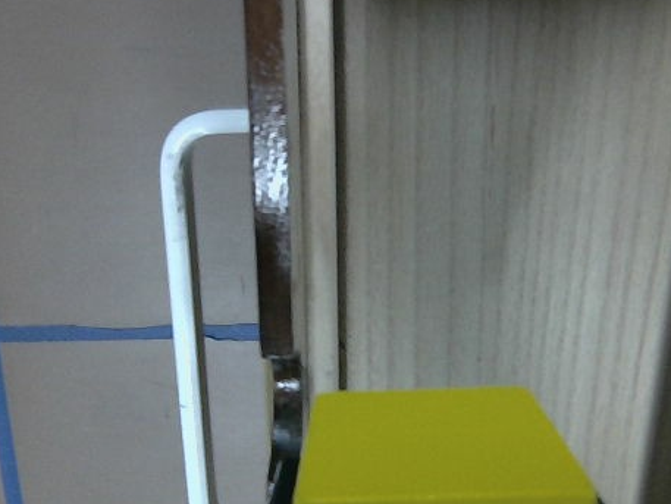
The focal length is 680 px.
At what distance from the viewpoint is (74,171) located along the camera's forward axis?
36.6cm

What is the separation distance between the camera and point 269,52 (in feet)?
0.541

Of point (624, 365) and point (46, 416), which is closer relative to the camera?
point (624, 365)

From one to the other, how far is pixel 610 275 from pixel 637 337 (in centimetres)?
2.8

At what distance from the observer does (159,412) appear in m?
0.409

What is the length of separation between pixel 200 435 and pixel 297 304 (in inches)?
3.21

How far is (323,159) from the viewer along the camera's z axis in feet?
0.674

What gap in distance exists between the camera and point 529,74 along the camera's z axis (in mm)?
230

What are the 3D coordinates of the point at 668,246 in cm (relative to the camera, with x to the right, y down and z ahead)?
(12.2, -0.2, 24.3)

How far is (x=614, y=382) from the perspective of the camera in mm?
261

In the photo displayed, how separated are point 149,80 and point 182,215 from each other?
0.163 metres

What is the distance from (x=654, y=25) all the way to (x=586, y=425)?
0.152 meters

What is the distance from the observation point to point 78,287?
385 millimetres

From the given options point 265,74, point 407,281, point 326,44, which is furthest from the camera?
point 407,281

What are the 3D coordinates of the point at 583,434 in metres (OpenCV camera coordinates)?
(0.099, 0.073, 0.268)

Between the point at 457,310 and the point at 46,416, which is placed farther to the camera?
the point at 46,416

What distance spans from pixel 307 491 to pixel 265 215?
0.081 metres

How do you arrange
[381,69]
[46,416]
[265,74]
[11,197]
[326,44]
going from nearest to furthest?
[265,74] → [326,44] → [381,69] → [11,197] → [46,416]

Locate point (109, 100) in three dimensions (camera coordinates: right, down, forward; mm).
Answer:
(-116, -78, 356)

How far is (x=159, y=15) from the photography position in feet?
1.129

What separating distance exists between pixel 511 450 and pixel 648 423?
0.171 metres

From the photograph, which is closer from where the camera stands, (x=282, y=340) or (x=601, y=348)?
(x=282, y=340)

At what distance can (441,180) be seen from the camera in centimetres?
24.1
